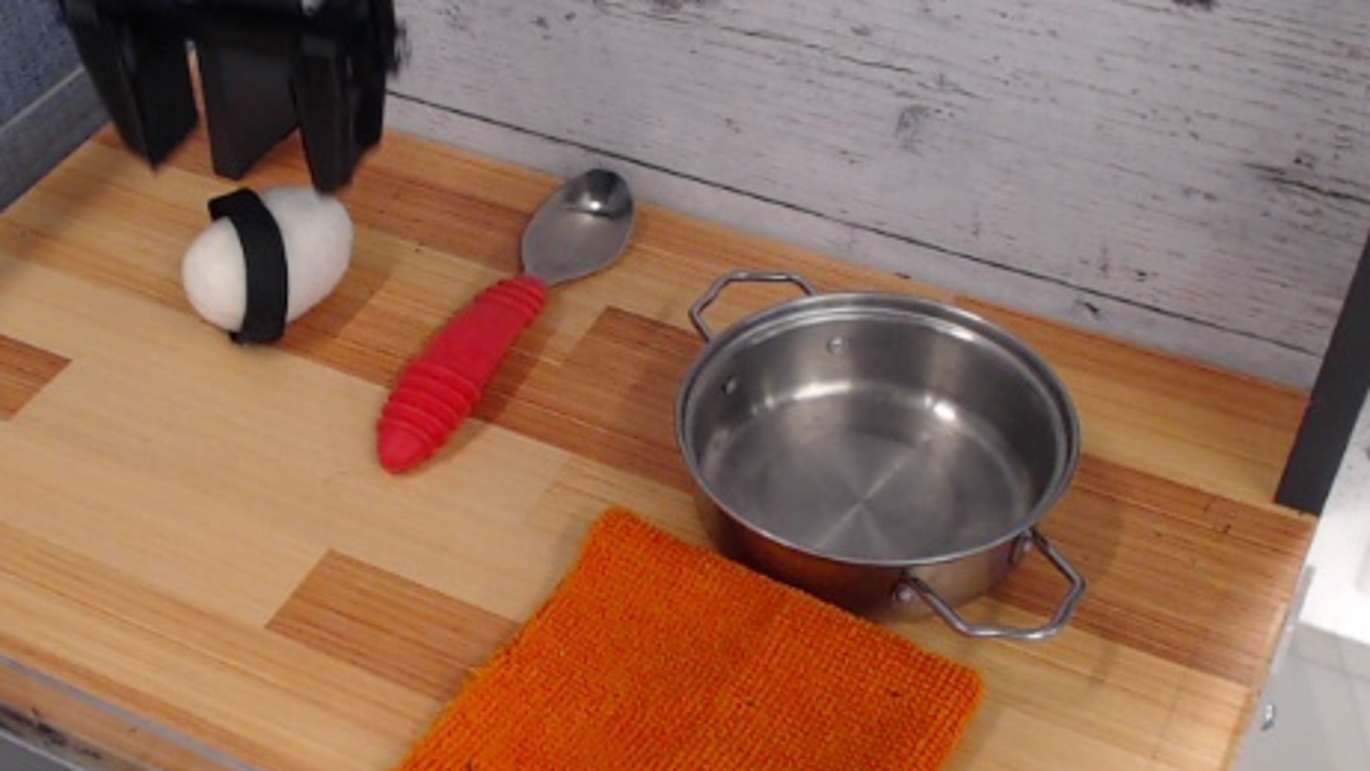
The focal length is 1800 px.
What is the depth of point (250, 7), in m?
0.468
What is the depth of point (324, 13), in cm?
45.1
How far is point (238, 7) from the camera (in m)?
0.468
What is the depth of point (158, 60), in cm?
49.2
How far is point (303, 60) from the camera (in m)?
0.453
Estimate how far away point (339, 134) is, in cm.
46.7
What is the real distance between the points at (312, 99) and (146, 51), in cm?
5.7
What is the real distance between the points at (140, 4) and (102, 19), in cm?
1.1
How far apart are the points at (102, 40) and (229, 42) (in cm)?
3.4
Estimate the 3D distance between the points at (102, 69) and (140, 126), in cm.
1.9
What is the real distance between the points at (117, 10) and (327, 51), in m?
0.064
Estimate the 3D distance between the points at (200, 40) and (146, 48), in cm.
2.1
